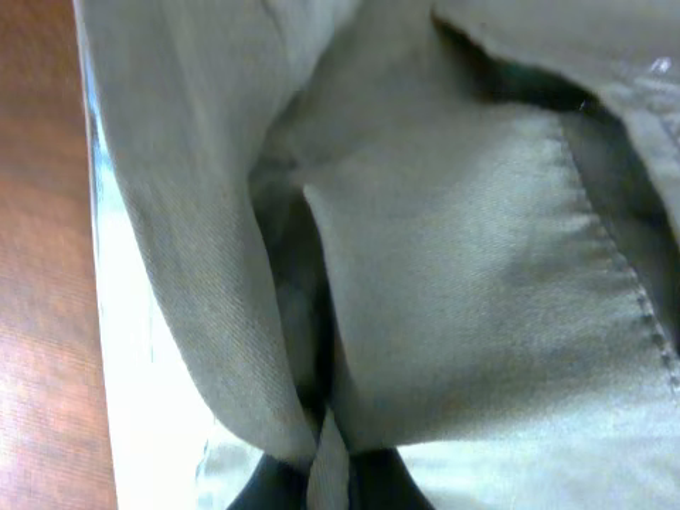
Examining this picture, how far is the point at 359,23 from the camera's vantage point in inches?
6.89

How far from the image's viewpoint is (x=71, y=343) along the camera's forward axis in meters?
0.175

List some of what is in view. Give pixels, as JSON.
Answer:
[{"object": "fabric", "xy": [448, 241]}]

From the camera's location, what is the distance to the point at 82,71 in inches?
6.72

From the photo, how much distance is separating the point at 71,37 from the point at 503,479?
0.793 ft

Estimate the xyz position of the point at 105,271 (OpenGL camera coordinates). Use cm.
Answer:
(-8.9, -0.6, -17.4)

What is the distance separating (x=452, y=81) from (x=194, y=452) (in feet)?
0.579

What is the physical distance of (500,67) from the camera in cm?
17.5

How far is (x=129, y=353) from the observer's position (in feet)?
0.578

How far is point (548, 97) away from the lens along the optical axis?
174mm

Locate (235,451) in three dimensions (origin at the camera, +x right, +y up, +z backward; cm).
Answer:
(-4.1, -7.8, -18.1)

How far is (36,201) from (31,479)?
4.27 inches

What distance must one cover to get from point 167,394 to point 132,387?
0.014 metres

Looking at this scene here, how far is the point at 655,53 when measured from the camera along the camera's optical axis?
6.94 inches

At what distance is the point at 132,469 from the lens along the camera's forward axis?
179 mm
